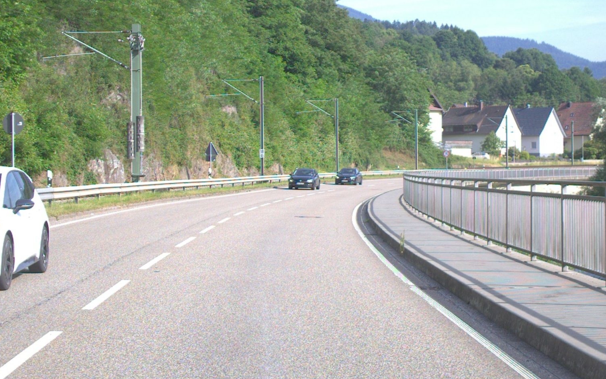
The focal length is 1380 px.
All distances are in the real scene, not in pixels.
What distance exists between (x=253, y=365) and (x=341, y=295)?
6.27m

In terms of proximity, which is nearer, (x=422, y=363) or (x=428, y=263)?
(x=422, y=363)

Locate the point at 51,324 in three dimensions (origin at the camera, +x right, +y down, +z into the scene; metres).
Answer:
(-2.42, 1.29, 13.21)

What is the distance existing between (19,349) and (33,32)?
59862 millimetres

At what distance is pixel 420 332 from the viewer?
13.1 m

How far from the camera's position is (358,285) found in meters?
18.4

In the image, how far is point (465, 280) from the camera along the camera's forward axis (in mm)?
17413

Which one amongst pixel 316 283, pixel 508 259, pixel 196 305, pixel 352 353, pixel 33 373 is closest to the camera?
pixel 33 373

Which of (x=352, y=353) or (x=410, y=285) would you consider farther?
(x=410, y=285)

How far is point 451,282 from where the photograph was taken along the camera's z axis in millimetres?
19210

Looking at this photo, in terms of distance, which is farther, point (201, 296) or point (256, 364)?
point (201, 296)

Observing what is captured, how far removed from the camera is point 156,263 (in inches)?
844

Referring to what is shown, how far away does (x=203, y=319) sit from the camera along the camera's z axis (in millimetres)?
13988

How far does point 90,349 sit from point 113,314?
2.70m

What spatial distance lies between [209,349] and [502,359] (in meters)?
2.44

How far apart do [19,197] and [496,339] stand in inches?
317

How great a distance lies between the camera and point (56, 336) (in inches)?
486

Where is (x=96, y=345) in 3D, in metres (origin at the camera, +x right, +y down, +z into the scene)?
(-1.76, 1.32, 11.71)

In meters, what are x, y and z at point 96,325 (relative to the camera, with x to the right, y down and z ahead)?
(-1.98, 1.30, 13.23)

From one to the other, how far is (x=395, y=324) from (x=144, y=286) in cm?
470

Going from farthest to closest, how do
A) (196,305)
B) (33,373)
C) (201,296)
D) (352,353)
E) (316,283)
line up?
1. (316,283)
2. (201,296)
3. (196,305)
4. (352,353)
5. (33,373)

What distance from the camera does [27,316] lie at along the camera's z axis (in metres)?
13.9

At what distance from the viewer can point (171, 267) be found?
68.1 ft
